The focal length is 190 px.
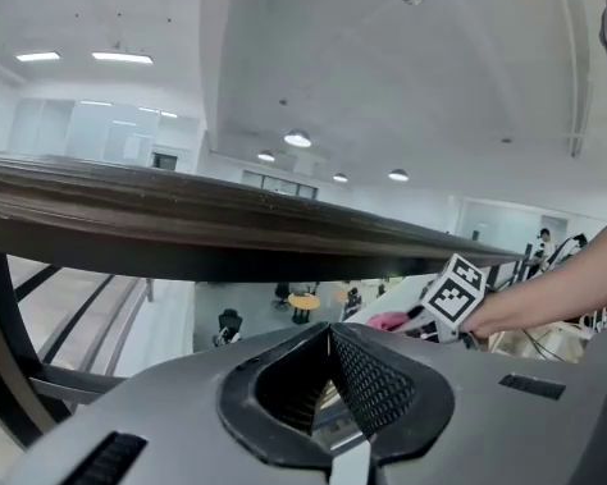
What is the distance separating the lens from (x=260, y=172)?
7.76 meters

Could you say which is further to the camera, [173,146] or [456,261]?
[173,146]

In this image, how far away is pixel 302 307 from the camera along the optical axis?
5710 millimetres

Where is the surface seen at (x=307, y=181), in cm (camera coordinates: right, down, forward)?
(18.1, -289.9, 886.5)

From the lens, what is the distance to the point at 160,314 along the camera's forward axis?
121.6 cm

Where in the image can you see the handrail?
(168, 216)

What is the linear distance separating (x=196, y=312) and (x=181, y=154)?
5.43 metres

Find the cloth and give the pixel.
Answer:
[387,321]

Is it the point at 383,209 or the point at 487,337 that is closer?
the point at 487,337

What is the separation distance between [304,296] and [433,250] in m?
6.35

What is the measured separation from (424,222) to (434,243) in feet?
21.38

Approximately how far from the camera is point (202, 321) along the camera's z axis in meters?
5.31

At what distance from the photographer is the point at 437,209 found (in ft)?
17.37

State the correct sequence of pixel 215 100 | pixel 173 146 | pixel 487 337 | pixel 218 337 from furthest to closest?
1. pixel 173 146
2. pixel 218 337
3. pixel 215 100
4. pixel 487 337

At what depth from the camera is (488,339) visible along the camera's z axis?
8.40 inches

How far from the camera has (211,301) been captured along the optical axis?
6502 millimetres

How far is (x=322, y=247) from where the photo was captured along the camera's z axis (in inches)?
8.48

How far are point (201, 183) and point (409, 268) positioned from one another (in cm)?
33.4

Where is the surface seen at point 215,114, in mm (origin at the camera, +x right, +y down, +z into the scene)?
(-1550, -2139, 2814)
